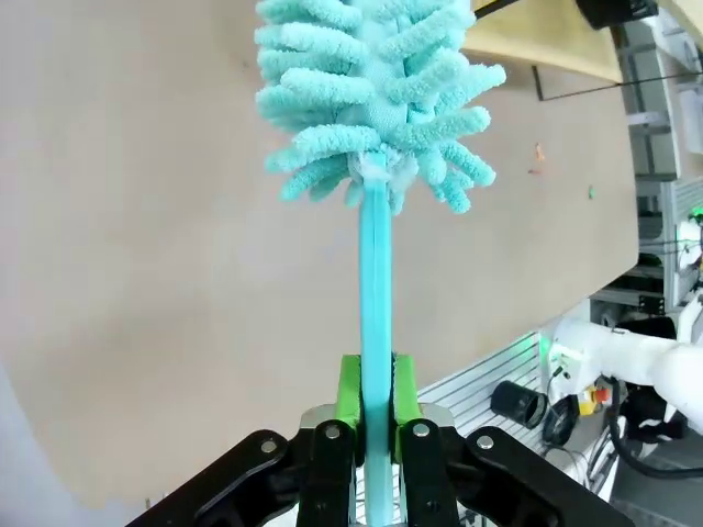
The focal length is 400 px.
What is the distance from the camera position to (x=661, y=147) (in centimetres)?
259.8

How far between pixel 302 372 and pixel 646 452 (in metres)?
3.567

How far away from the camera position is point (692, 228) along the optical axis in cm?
135.4

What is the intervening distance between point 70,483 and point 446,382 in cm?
65.0

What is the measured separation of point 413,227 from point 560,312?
0.378 m

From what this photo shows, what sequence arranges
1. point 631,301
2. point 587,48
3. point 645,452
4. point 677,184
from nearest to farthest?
point 587,48 → point 677,184 → point 631,301 → point 645,452

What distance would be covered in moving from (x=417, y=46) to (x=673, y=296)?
6.694ft

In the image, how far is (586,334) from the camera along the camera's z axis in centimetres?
81.9

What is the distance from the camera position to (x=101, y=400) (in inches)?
13.14

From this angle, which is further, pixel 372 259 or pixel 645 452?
pixel 645 452

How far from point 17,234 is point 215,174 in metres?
0.213

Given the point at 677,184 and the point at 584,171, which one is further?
the point at 677,184

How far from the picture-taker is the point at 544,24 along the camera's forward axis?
1.145 feet

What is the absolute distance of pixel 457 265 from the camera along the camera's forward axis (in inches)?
20.76

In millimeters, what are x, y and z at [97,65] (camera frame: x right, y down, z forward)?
(-249, -199, 295)

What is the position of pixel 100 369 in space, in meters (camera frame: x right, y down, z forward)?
(-0.250, 0.099, 0.333)

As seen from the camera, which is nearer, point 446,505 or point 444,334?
point 446,505

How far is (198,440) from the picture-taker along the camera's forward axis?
38.6cm

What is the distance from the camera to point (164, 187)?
1.141 ft

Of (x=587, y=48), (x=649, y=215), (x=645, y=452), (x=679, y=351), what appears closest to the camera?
(x=587, y=48)

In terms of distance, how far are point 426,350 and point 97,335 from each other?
1.303 feet

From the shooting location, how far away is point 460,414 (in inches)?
30.12

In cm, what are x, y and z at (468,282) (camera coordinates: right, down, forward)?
(16.2, 1.8, 54.0)
